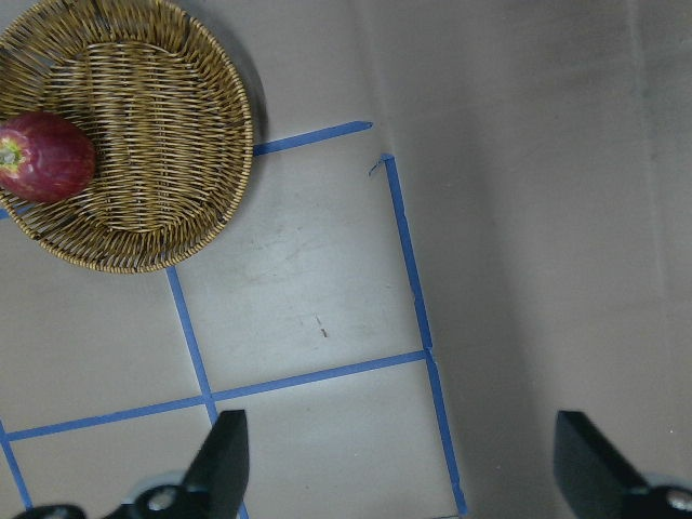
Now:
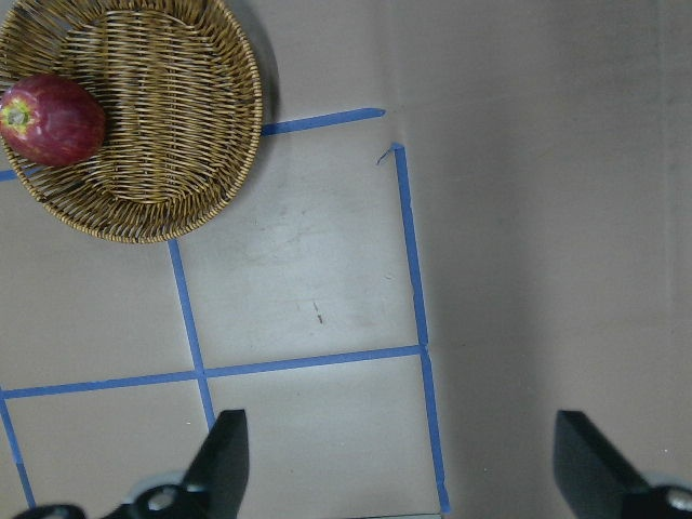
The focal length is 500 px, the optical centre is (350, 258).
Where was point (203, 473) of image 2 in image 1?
on the gripper
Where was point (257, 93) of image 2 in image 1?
[247, 115]
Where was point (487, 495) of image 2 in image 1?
[502, 493]
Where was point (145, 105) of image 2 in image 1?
[133, 135]
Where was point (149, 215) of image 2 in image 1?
[146, 244]
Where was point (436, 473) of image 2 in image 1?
[450, 475]
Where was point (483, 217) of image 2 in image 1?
[476, 220]
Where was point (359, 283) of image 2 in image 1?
[360, 294]
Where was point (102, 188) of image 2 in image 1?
[95, 221]
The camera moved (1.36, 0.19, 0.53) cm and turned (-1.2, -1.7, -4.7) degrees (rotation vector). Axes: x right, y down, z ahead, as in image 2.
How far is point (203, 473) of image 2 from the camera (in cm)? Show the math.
Same point in image 1: it moves with the camera, so can't triangulate
Estimated depth ≈ 11.4 cm
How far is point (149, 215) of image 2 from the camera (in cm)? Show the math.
Same point in image 1: (146, 244)
Lens distortion: small
Without the rotation = (146, 244) rotated by (1.2, 1.7, 4.7) degrees = (165, 218)
Parallax in x = 165 - 149 = 16 px
Pixels from centre = 165 - 350 = -185 px
Depth = (focal length * move right - pixels from centre * move ahead) / parallax = (500 * 1.36 - (-185) * 0.53) / 16 = (680 - (-98.05)) / 16 = 778.05 / 16 = 48.6 cm
